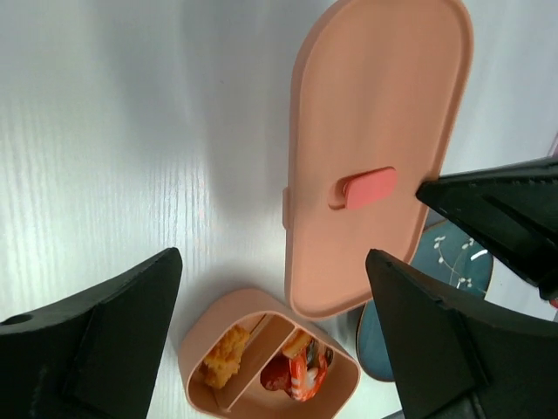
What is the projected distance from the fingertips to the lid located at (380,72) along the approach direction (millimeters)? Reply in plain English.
65 millimeters.
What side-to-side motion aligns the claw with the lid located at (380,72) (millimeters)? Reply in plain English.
Looks like 47 millimeters to the right.
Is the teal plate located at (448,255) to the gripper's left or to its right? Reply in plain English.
It's right for the teal plate.
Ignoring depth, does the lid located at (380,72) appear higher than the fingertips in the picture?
Yes.
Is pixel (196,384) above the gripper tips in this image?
No.
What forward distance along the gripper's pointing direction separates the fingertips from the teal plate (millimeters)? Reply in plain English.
Roughly 142 millimeters.
